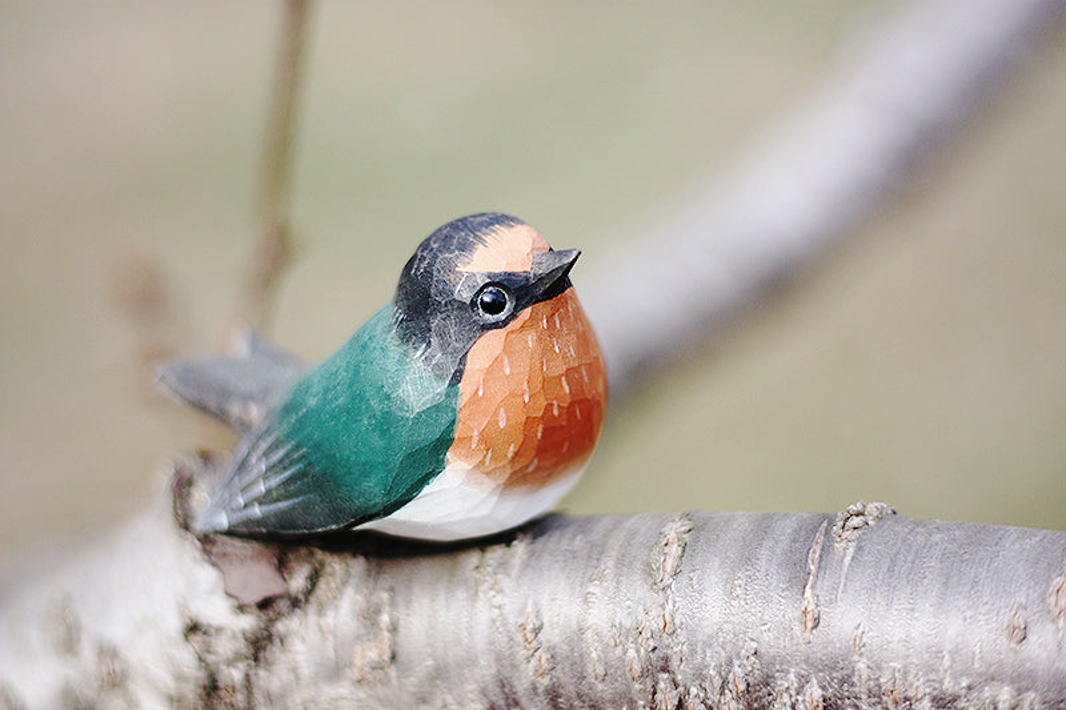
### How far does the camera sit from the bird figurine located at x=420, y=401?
About 22.3 centimeters from the camera.

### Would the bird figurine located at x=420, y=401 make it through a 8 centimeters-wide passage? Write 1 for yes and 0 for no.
1

